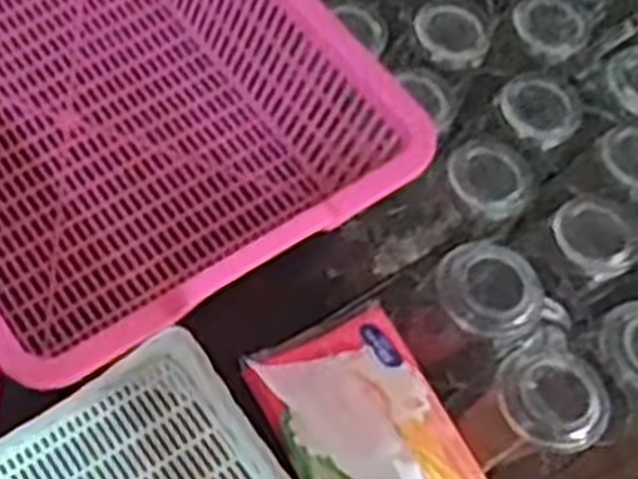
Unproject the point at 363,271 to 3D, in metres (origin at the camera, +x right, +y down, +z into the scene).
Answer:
(0.026, 0.023, 0.735)

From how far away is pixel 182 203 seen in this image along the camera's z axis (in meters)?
0.702

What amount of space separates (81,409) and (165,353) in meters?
0.066

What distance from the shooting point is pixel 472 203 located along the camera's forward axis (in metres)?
0.665

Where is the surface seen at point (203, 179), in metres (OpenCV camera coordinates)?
(-0.085, -0.043, 0.717)

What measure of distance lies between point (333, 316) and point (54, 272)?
7.85 inches

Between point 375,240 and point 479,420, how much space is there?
0.142 m

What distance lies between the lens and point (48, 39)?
74.4 centimetres

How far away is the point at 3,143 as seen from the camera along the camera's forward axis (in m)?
0.696

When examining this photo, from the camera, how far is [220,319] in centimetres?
66.9

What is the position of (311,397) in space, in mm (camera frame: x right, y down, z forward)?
(-8, 98, 631)

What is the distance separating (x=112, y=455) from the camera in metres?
0.620

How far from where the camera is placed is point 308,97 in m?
0.720

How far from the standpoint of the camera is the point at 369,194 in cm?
61.6

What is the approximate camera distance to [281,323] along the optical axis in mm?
698

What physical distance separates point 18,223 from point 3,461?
169mm

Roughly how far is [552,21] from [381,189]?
0.232 metres
